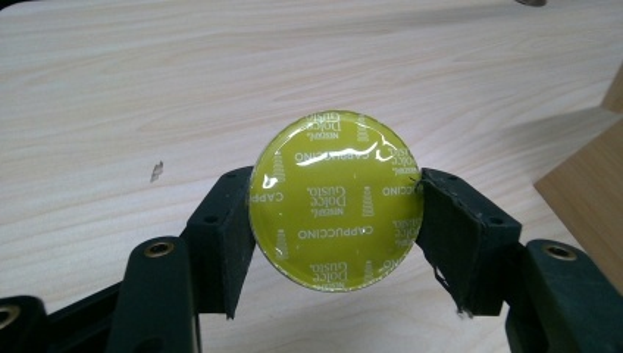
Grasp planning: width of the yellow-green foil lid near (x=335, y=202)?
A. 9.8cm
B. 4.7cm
B
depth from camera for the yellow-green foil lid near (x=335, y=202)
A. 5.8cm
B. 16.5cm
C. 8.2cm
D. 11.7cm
C
